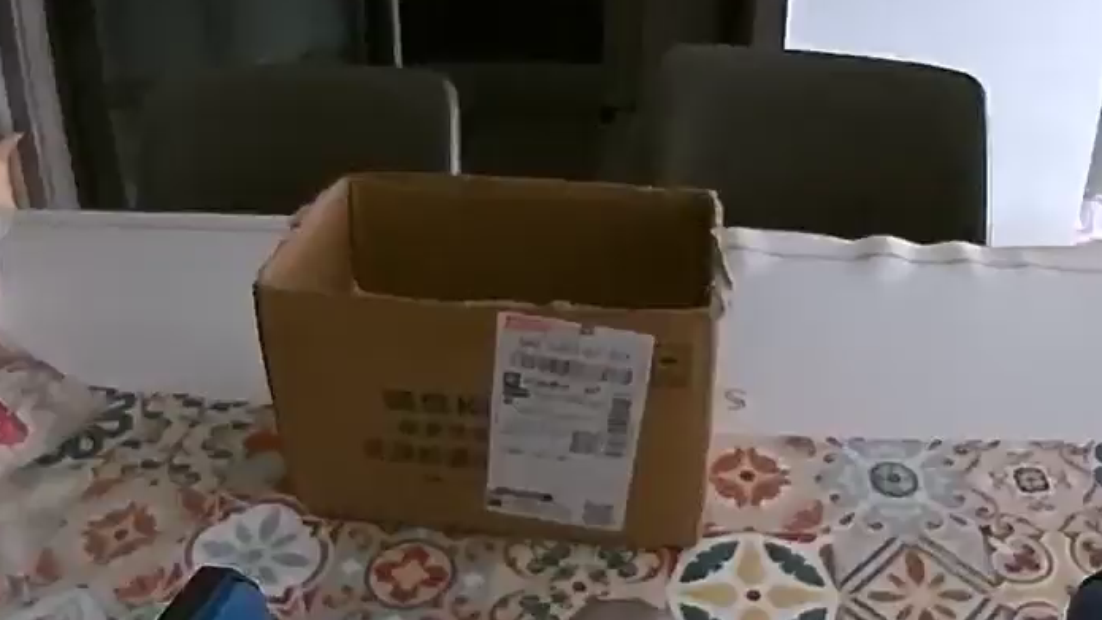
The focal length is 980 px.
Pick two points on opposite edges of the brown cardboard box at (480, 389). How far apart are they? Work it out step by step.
Actual span: about 21.0 cm
Opposite edges: (469, 530), (499, 179)
Span in pixels = sqrt((499 - 469)^2 + (530 - 179)^2) = 352 px
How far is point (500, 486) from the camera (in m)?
0.509
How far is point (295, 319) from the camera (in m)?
0.470
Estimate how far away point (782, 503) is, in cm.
56.2
